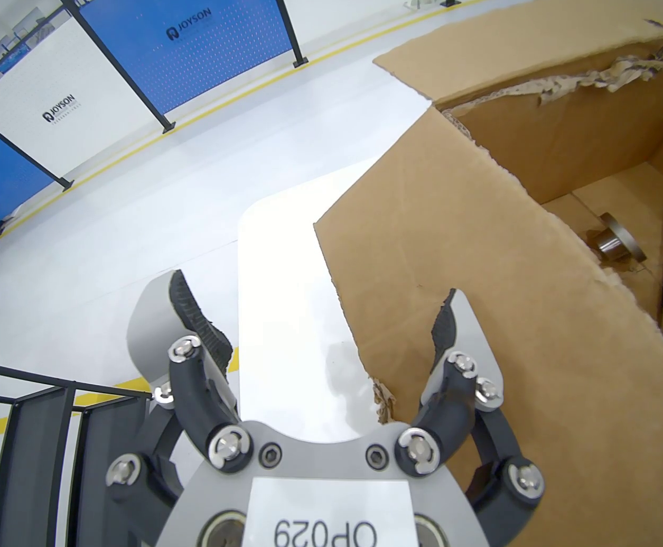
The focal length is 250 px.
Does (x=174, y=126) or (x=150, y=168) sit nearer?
(x=150, y=168)

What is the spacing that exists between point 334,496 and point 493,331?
0.329 feet

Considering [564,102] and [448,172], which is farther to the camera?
[564,102]

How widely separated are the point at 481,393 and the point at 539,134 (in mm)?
221

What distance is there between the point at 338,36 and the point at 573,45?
2.871 m

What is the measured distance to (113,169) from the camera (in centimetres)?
227.6

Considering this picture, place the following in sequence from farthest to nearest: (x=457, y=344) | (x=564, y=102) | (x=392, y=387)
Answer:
(x=564, y=102) → (x=392, y=387) → (x=457, y=344)

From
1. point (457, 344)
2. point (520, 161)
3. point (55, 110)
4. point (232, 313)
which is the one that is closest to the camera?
point (457, 344)

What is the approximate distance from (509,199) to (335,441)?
9.11 inches

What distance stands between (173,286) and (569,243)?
0.167 m

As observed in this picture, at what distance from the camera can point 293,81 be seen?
2129 mm

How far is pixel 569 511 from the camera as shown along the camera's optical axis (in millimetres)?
85

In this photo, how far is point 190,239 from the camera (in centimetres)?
146.3

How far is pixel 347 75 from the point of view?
6.318ft

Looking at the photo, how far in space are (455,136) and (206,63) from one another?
113.01 inches

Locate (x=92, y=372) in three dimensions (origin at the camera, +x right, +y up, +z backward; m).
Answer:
(-1.232, -0.507, -1.170)

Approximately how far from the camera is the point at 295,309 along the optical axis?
0.985 ft

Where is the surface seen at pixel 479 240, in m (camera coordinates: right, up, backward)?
(0.074, 0.016, -0.128)

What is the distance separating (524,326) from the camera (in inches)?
4.41

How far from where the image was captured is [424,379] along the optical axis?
0.441 feet

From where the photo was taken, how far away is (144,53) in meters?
1.912

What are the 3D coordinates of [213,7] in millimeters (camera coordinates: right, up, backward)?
(-911, 2075, -1814)
